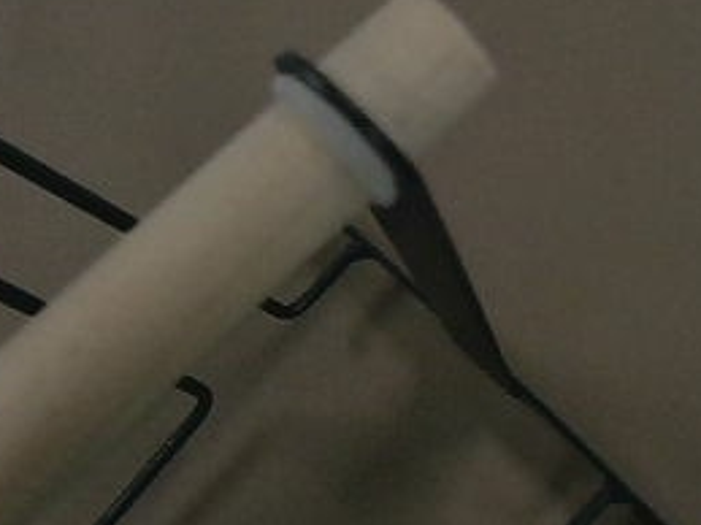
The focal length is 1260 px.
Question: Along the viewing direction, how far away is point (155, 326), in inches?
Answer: 5.2 inches

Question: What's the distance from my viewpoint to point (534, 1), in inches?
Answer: 12.4 inches

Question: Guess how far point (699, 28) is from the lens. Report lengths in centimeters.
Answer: 30.6 centimeters

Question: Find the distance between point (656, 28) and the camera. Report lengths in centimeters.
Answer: 30.7 centimeters

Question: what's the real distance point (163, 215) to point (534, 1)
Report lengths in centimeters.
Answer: 20.1 centimeters

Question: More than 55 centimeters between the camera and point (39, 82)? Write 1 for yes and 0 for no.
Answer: 0

